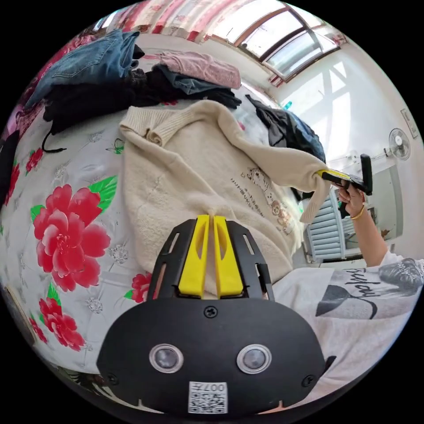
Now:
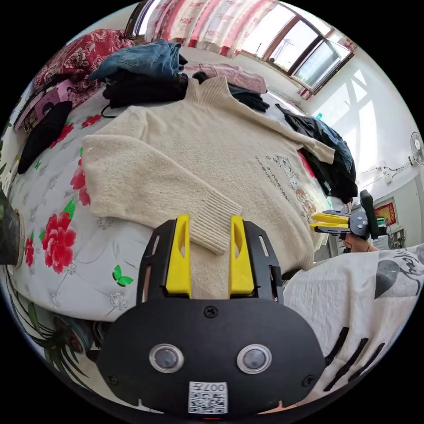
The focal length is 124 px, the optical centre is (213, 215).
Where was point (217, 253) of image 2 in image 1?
hidden
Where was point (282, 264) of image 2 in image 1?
hidden
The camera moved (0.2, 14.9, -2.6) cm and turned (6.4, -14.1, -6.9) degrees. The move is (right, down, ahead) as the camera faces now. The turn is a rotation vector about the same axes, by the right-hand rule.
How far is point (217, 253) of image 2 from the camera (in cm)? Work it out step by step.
In image 1: hidden, so can't triangulate
Estimated depth ≈ 20.3 cm
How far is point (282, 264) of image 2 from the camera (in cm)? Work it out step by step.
In image 1: hidden, so can't triangulate
Estimated depth ≈ 24.9 cm
